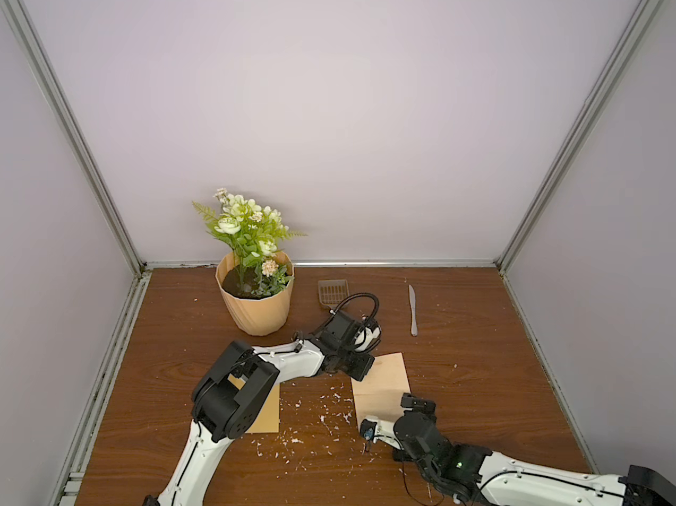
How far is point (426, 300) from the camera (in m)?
1.142
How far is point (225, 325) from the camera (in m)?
1.069
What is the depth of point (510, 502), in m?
0.564
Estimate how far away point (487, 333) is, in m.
1.078
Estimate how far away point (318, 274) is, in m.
1.231
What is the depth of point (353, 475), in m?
0.830
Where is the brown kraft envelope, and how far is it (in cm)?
(268, 417), 91.0 cm
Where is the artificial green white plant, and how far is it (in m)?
(254, 237), 0.881 m
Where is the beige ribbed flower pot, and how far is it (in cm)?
(254, 314), 97.0 cm
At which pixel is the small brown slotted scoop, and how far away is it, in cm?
(333, 293), 115.9 cm
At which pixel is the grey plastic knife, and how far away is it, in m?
(413, 325), 1.081 m
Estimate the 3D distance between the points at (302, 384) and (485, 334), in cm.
53.9
